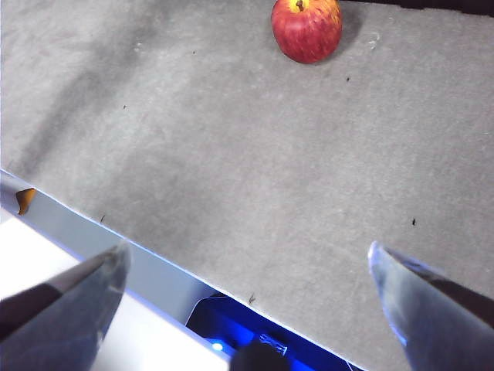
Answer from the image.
- Is the fingertip distance to the apple shorter than 600 mm?
A) Yes B) No
- A
